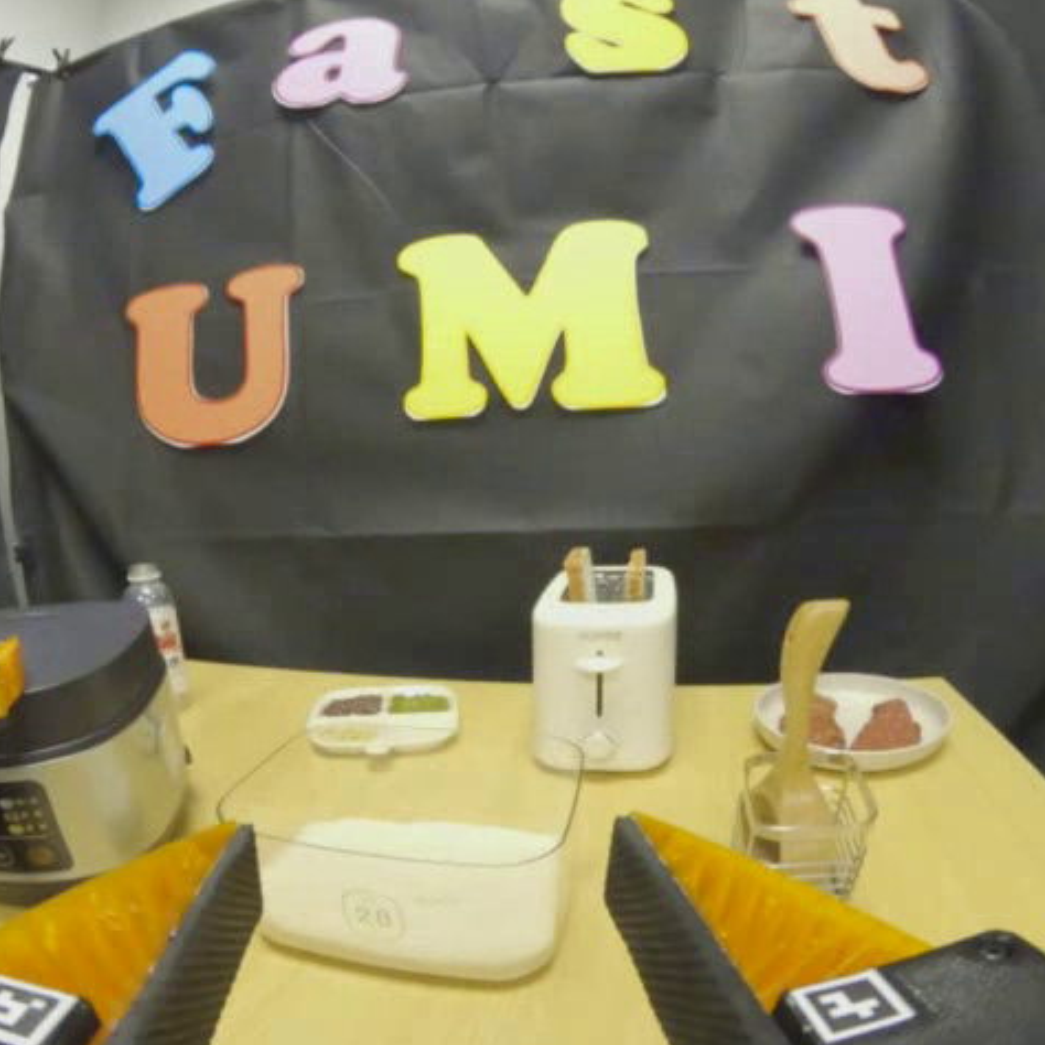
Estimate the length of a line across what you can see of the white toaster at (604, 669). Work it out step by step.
True size: about 12.5 cm
Edge pixels: (532, 669), (673, 669)
Apparent size = 673 - 532 = 141 px
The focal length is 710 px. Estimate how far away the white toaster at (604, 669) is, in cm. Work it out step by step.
Depth = focal length * true size / apparent size = 710 * 12.5 / 141 = 62.9 cm
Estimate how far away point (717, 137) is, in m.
0.795
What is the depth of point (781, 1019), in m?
0.064
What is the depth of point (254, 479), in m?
1.026
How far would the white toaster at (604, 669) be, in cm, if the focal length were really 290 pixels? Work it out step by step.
Depth = focal length * true size / apparent size = 290 * 12.5 / 141 = 25.7 cm
